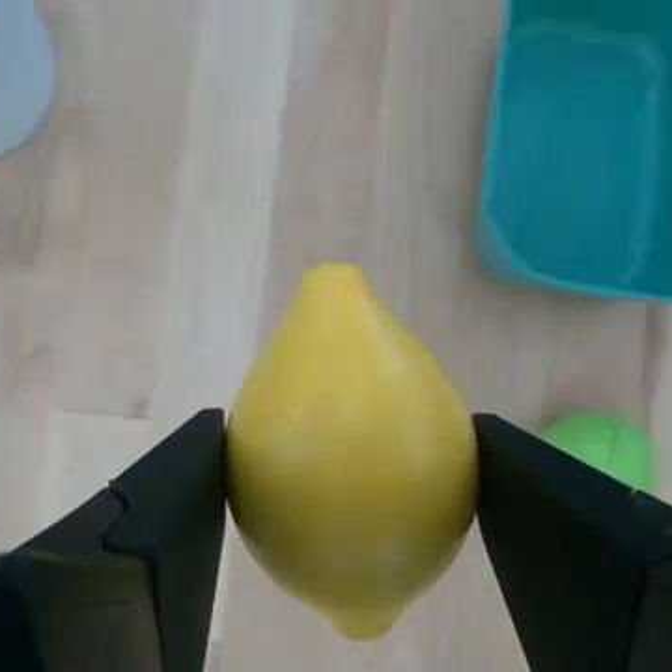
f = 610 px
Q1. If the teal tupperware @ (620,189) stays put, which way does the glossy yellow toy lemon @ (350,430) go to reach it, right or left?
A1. right

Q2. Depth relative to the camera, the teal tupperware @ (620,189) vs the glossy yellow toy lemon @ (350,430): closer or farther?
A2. farther

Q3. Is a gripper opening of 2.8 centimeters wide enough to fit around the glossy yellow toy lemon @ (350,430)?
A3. No.

